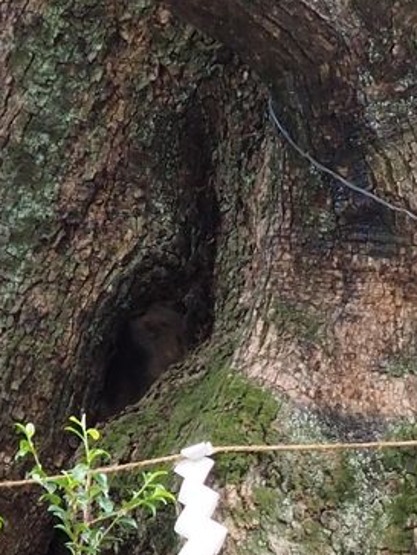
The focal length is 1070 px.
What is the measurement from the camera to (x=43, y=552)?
256 cm

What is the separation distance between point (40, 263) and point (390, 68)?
3.04ft

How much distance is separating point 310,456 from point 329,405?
131 mm

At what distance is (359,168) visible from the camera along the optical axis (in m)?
2.35

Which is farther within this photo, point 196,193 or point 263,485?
point 196,193

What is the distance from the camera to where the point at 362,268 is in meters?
2.41

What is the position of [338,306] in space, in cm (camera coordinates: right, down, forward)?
(29, 7, 240)

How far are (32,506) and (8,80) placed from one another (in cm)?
102

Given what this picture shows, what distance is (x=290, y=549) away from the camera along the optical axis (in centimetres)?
211

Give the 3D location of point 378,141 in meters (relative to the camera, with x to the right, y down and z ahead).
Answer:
(0.36, -0.29, 2.31)

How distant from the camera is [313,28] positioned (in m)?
2.16

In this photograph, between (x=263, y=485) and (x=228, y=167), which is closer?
(x=263, y=485)

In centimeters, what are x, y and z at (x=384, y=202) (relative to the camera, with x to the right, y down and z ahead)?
(38, -16, 233)

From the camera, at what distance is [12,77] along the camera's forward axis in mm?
2604

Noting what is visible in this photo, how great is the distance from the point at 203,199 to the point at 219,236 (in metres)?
0.11

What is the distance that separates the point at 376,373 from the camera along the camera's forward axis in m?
2.34

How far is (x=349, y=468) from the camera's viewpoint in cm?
225

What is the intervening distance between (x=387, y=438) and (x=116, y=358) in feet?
2.91

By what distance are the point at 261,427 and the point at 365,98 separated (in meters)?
0.73

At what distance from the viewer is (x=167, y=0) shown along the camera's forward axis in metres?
2.15
